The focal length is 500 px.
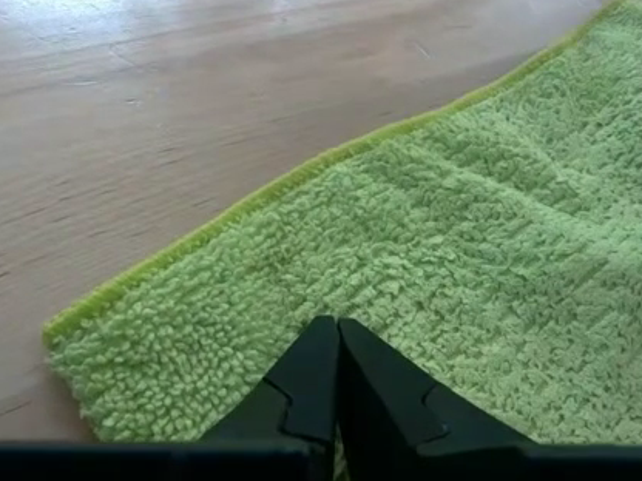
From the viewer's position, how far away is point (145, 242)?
98 millimetres

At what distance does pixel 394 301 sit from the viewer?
110 millimetres

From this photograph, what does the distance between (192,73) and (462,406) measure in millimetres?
98

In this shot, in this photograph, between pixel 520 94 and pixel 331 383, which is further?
pixel 520 94

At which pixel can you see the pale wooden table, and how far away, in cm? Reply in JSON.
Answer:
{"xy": [33, 147], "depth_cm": 10.0}

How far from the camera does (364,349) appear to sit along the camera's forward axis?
8.6cm

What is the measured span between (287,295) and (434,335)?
0.034 m

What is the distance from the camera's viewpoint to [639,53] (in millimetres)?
175

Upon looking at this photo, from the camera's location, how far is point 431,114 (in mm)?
136

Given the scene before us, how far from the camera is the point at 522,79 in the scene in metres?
0.156

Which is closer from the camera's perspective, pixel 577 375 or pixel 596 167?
pixel 577 375

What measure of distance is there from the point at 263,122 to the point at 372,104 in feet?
0.105

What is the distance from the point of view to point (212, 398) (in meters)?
0.092

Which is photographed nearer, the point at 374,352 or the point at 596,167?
the point at 374,352

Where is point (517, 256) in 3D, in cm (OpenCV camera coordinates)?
(4.7, 0.4, 12.2)

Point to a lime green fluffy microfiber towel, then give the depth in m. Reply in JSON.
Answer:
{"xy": [479, 269], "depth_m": 0.119}

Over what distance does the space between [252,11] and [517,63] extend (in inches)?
3.28

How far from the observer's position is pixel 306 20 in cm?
14.5

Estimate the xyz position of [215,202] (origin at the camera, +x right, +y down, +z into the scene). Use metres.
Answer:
(-0.023, -0.008, 0.106)
